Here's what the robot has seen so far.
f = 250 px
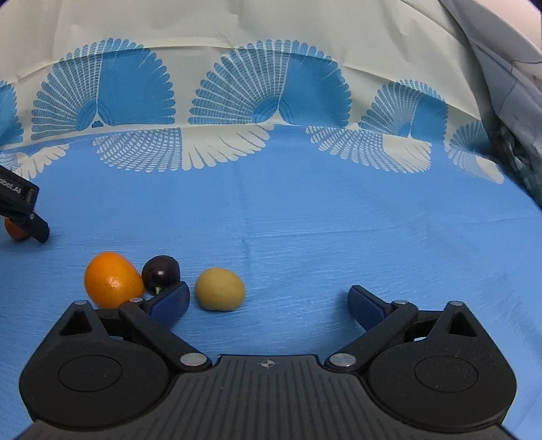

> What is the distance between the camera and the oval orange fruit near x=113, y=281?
0.115 m.
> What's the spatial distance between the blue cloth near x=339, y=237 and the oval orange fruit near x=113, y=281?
0.162 m.
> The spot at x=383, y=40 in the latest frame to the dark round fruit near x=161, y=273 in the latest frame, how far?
0.514 m.
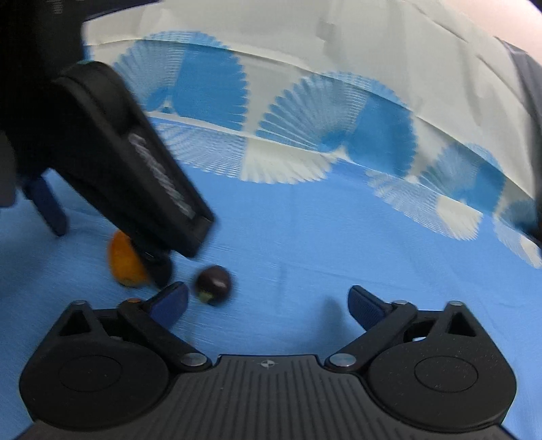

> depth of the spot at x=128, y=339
0.076 m.
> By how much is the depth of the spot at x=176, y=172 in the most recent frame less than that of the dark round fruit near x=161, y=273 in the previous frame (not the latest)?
0.047 m.
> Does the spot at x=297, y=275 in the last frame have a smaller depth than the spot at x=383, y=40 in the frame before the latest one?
Yes.
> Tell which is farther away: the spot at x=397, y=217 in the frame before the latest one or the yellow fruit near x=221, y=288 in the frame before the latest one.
The spot at x=397, y=217 in the frame before the latest one.
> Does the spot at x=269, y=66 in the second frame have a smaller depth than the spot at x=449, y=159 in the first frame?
Yes.
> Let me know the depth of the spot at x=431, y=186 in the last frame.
0.401 m.
